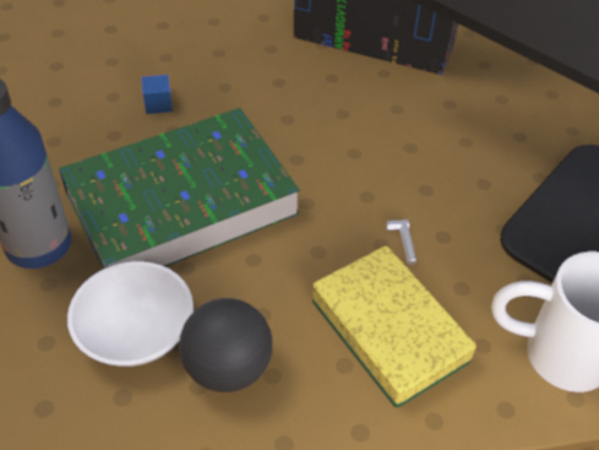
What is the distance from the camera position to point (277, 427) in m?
0.571

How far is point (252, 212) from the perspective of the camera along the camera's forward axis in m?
0.667

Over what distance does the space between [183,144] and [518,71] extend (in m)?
0.365

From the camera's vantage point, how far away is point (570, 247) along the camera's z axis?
2.198 feet

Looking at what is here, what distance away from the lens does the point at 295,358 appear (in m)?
0.607

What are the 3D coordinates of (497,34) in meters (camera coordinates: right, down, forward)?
(0.161, -0.154, 0.646)

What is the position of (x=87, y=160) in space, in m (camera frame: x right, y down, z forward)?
(-0.181, -0.056, 0.691)

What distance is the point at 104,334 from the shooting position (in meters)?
0.612

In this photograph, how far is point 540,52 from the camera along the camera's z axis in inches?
24.69

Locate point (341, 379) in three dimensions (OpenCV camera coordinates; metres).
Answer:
(0.031, 0.115, 0.597)

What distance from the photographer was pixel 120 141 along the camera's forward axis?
0.750 metres

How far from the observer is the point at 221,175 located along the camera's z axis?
68.3cm

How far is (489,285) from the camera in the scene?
655 millimetres
